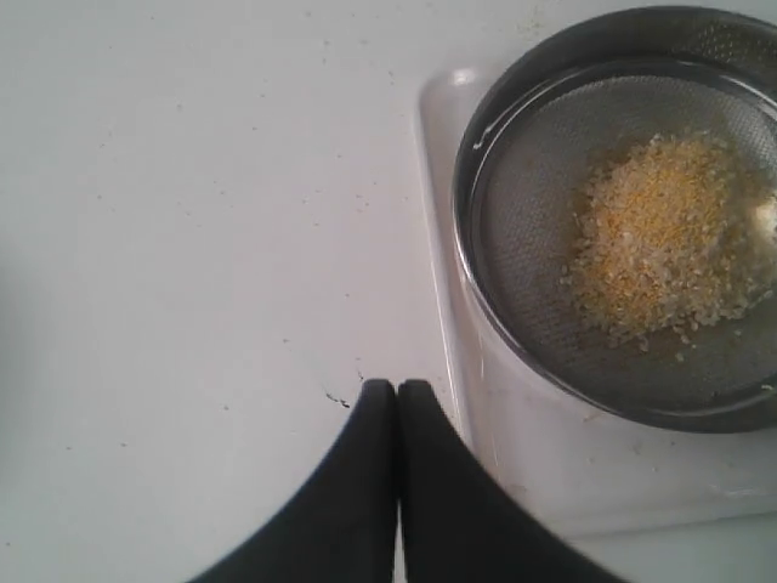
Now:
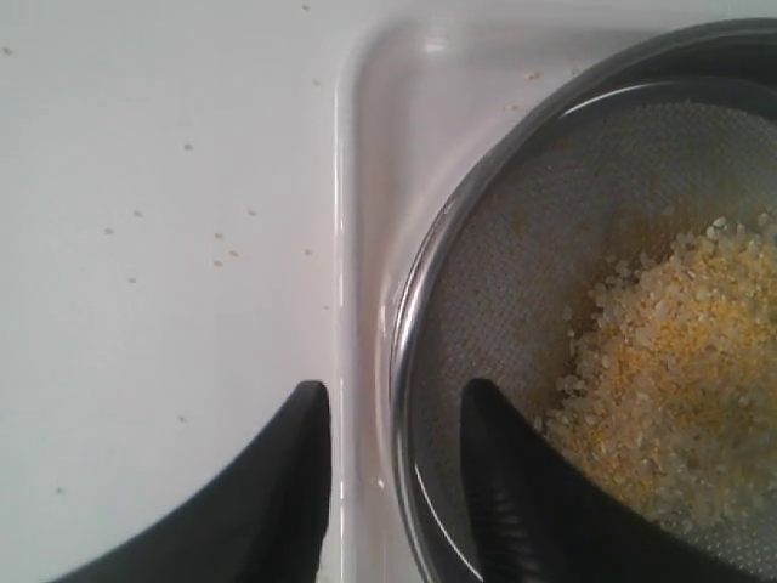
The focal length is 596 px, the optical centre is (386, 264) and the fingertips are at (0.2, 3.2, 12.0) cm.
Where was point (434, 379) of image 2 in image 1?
[492, 259]
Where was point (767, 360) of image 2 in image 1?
[698, 191]
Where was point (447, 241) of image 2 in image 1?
[486, 181]
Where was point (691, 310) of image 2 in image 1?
[646, 180]
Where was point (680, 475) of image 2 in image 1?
[670, 282]
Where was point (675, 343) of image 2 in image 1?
[638, 199]
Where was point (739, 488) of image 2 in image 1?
[720, 289]
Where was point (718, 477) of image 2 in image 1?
[698, 280]
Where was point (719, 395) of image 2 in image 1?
[672, 217]
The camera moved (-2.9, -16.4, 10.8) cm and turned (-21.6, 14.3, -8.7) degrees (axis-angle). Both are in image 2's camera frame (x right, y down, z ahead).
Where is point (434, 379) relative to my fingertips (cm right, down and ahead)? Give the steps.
Same point in image 1: (492, 259)
Lens distortion: small
Without the rotation = (492, 259) rotated by (21.6, -14.3, 8.7) degrees = (361, 30)
Shift in y = 30 - 379 = -349 px
Pixels from centre = 30 - 264 = -234 px
Depth = (focal length · move down - pixels from centre · move ahead) / shift = (596 · (-16.4) - (-234) · 10.8) / (-349) = (-9774.4 - (-2527.2)) / (-349) = -7247.2 / (-349) = 20.8 cm
Right of the camera = (x - centre x) · depth / focal length = (434 - 386) · 20.8 / 596 = 1.7 cm
Down from the camera = (y - centre y) · depth / focal length = (379 - 264) · 20.8 / 596 = 4.0 cm
From the fingertips = (right, down, depth) - fingertips = (1.7, 4.0, 20.8) - (0.2, 3.2, 12.0) = (1.5, 0.8, 8.8) cm
Would closing now pinch that exact spot? no
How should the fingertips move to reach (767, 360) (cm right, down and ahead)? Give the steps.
Same point in image 1: (698, 191)
Lens distortion: small
Without the rotation = (698, 191) rotated by (21.6, -14.3, 8.7) degrees = (573, 0)
Shift in y = 0 - 360 = -360 px
Pixels from centre = 0 - 264 = -264 px
Depth = (focal length · move down - pixels from centre · move ahead) / shift = (596 · (-16.4) - (-264) · 10.8) / (-360) = (-9774.4 - (-2851.2)) / (-360) = -6923.2 / (-360) = 19.2 cm
Right of the camera ≈ 12.1 cm
Down from the camera ≈ 3.0 cm
From the fingertips = (right, down, depth) - fingertips = (12.1, 3.0, 19.2) - (0.2, 3.2, 12.0) = (11.9, -0.2, 7.2) cm
Would closing now pinch that exact spot? no
